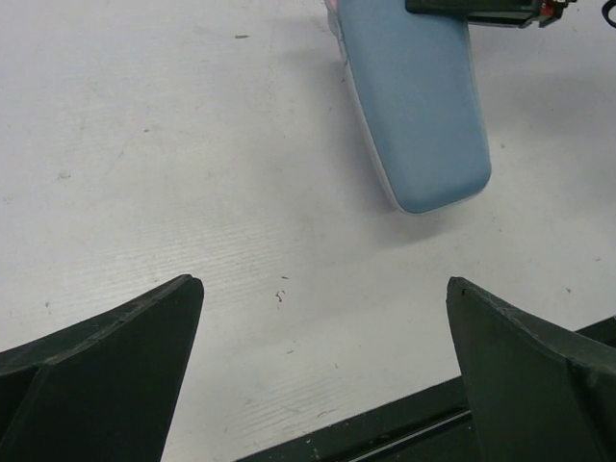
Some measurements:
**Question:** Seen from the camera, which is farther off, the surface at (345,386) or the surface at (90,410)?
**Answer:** the surface at (345,386)

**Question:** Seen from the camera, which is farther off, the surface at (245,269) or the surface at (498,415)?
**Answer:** the surface at (245,269)

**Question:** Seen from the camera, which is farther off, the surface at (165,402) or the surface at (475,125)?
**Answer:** the surface at (475,125)

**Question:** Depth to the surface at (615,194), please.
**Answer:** 16.4 inches

